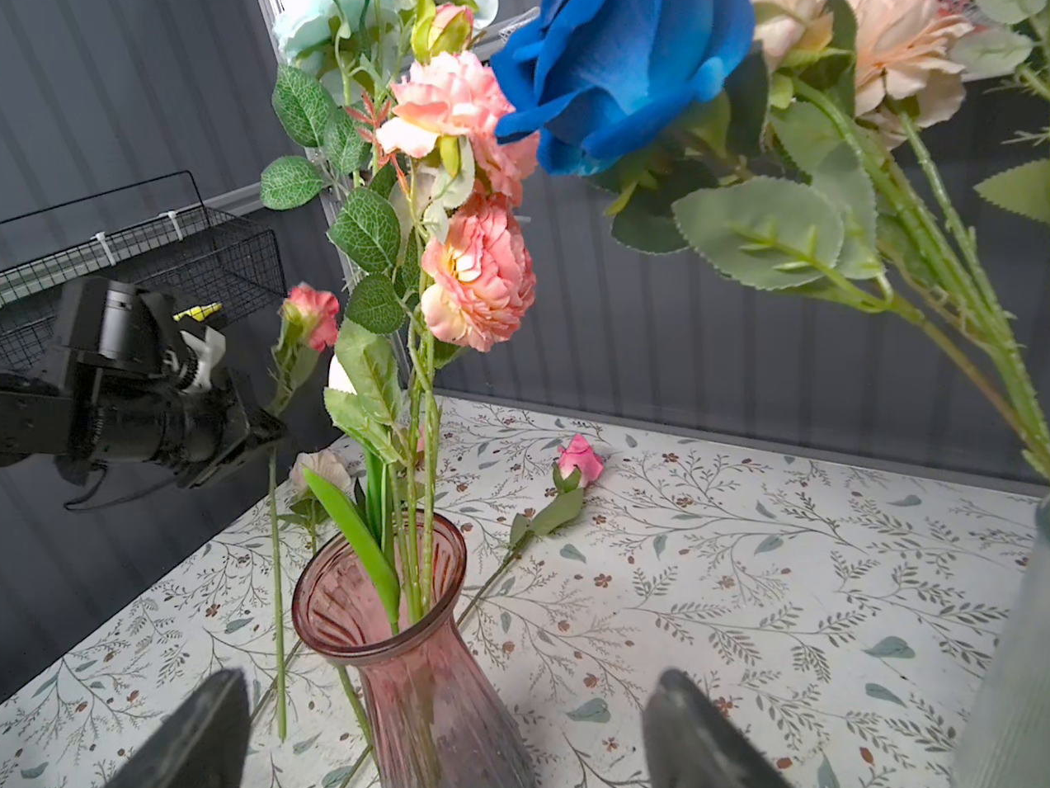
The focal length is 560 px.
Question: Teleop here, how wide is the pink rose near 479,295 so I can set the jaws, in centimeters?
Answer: 5.4 cm or so.

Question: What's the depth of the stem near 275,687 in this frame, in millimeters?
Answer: 519 mm or so.

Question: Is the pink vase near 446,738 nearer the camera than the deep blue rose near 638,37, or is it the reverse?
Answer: Closer: the deep blue rose

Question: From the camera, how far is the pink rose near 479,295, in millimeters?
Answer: Around 270 mm.

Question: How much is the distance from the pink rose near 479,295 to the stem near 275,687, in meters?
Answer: Approximately 0.432 m.

